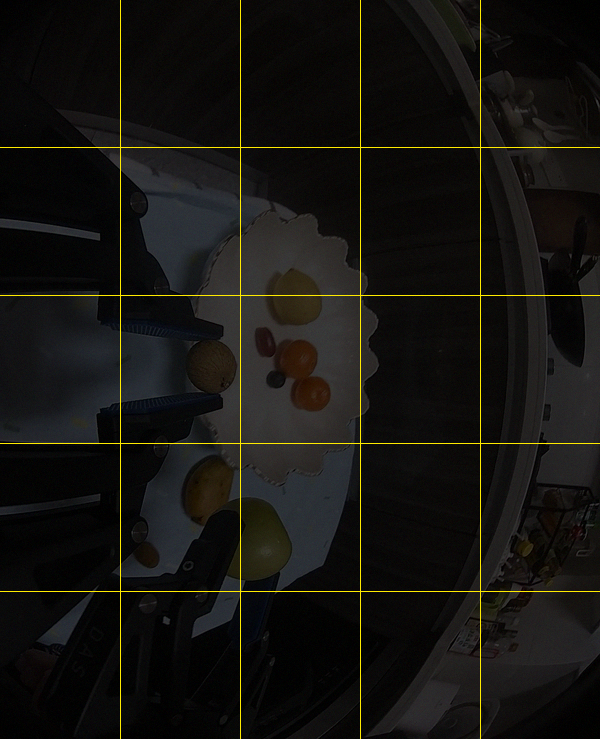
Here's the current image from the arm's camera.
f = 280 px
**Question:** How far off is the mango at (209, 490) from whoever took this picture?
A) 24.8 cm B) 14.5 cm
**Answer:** A

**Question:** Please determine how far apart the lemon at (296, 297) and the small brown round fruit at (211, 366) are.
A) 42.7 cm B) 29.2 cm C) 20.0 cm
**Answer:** C

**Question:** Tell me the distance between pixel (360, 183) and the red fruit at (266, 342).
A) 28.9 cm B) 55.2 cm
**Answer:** B

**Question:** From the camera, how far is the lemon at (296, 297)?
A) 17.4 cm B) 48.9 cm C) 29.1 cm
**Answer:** C

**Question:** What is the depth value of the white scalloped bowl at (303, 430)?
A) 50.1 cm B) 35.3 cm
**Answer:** B

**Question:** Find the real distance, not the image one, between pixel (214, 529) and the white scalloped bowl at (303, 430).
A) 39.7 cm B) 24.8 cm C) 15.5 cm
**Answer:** B

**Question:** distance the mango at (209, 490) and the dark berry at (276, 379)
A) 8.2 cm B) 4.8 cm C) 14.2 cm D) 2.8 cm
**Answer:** C

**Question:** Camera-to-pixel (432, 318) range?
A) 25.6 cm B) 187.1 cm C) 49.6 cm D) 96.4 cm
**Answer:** C

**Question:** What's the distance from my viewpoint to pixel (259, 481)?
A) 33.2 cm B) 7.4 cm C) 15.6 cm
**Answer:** A

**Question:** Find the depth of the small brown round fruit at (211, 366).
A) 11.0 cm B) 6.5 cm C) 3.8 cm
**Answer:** A

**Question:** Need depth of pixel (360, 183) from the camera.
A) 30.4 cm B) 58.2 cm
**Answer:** B

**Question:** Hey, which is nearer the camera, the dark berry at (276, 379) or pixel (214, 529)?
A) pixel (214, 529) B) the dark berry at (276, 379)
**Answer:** A

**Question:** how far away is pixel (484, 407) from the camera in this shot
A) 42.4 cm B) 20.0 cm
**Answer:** A

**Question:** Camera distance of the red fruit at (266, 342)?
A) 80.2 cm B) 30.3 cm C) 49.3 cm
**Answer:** B

